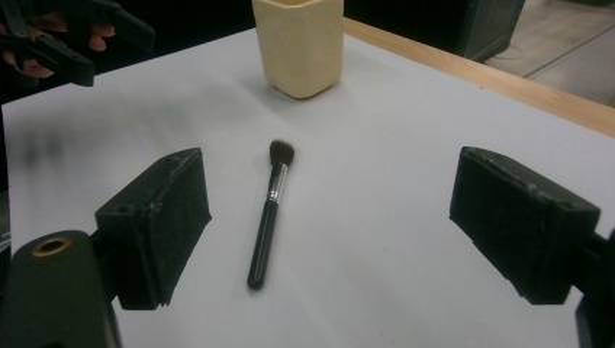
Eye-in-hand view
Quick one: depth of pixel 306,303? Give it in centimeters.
20.5 cm
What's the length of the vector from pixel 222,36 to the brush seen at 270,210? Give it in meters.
0.484 m
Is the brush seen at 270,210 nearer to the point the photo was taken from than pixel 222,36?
Yes
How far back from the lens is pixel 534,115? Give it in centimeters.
34.1 cm
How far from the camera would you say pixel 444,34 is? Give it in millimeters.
1425 mm
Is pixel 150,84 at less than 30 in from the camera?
Yes
